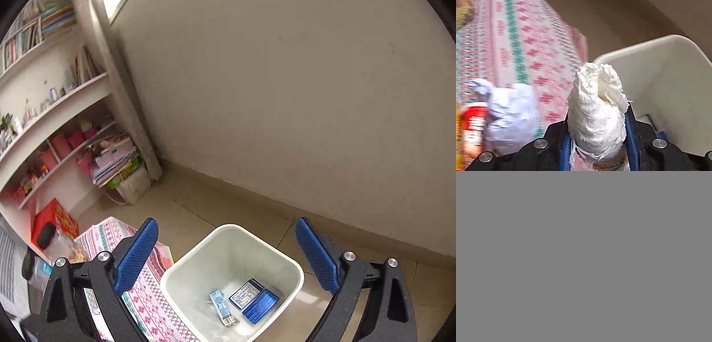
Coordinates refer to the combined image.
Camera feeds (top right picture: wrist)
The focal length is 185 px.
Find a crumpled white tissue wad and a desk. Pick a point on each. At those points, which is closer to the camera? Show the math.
Crumpled white tissue wad: at (596, 114), depth ≈ 8.0 cm
Desk: at (520, 44), depth ≈ 29.1 cm
Compare the depths: 8.0 < 29.1
Answer: crumpled white tissue wad
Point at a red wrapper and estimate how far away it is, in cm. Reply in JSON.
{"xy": [474, 129], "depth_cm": 13.9}
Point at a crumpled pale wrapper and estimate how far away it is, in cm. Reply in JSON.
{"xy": [511, 114], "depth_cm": 15.9}
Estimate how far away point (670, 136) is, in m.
0.44
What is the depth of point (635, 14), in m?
0.79
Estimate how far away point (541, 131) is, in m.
0.21
